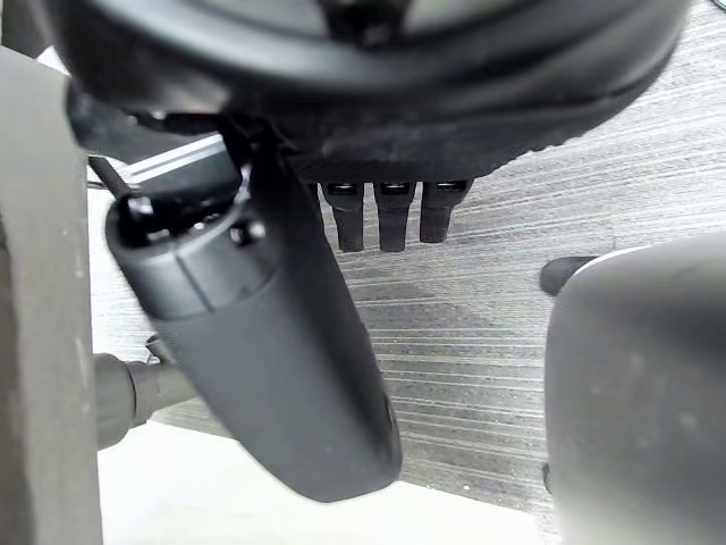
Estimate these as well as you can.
### Need depth of the floor at <477, 341> from the camera.
[A] 11.8 centimetres
[B] 61.9 centimetres
[C] 35.6 centimetres
[D] 20.5 centimetres
B

### Need depth of the surface at <332, 175> from the camera.
[A] 8.4 centimetres
[B] 13.3 centimetres
A

### What depth would a depth sensor at the camera report for the surface at <548, 513>?
[A] 56.6 centimetres
[B] 34.6 centimetres
A

### Checking: how far is the surface at <503, 341> from my camera right now?
[A] 97.5 centimetres
[B] 59.6 centimetres
B

### How far is it from the surface at <503, 341> over to the surface at <378, 166>?
[A] 28.0 centimetres
[B] 58.3 centimetres
B

### Estimate the true distance between the surface at <332, 175> and the surface at <548, 513>.
[A] 40.4 centimetres
[B] 70.8 centimetres
B

